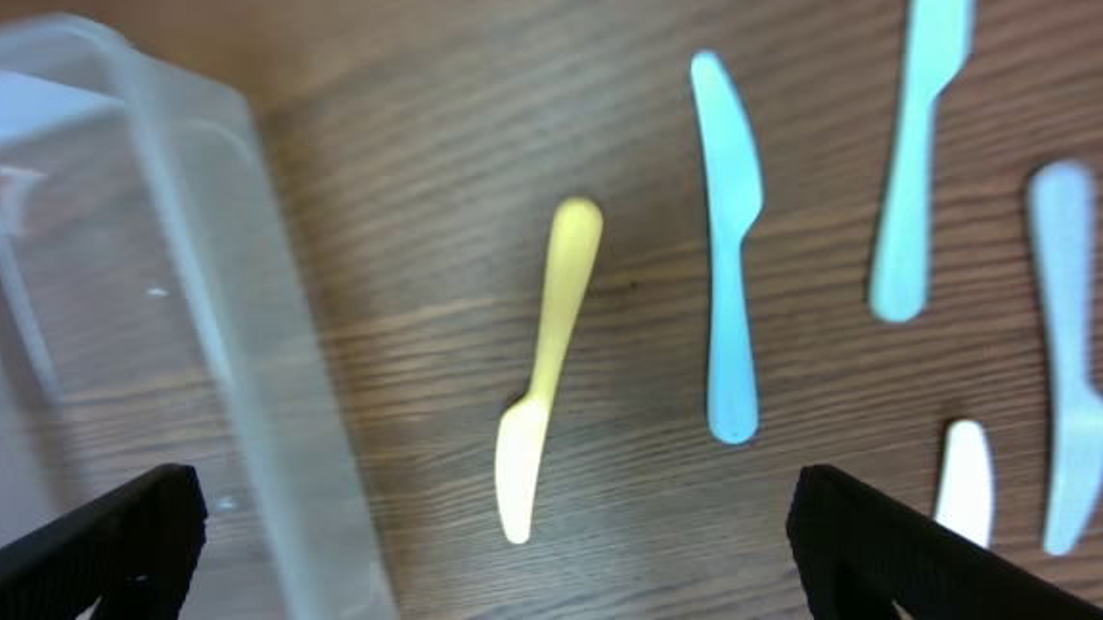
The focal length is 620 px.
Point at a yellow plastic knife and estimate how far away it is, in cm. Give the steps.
Pixel: (540, 362)
Opposite edges: (503, 526), (582, 197)
Span in pixels = sqrt((582 - 503)^2 + (526 - 197)^2) = 338 px
Real span: about 16.9 cm
Distance from the camera = focal length * real span / span in pixels = 620 * 16.9 / 338 = 31.0 cm
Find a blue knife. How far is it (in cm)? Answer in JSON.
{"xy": [728, 257], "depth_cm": 27.7}
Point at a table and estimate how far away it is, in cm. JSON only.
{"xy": [454, 46], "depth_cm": 28.3}
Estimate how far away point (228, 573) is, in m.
0.34
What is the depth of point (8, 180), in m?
0.32
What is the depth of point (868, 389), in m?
0.28
